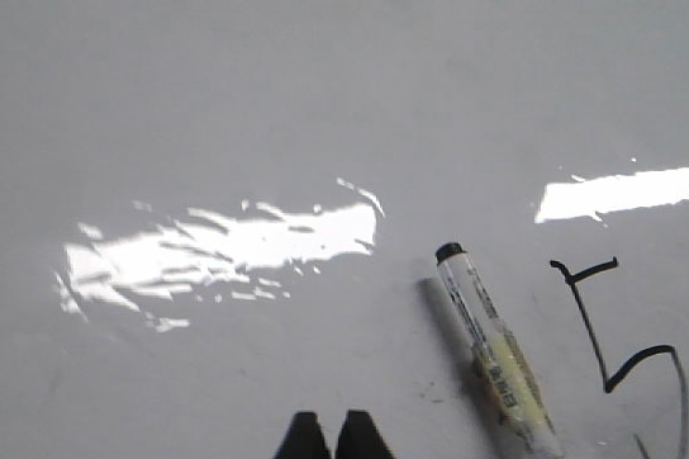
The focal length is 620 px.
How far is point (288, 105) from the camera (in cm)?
32.9
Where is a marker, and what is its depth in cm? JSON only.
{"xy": [502, 364], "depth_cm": 28.2}
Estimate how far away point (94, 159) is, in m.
0.275
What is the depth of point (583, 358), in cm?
33.2
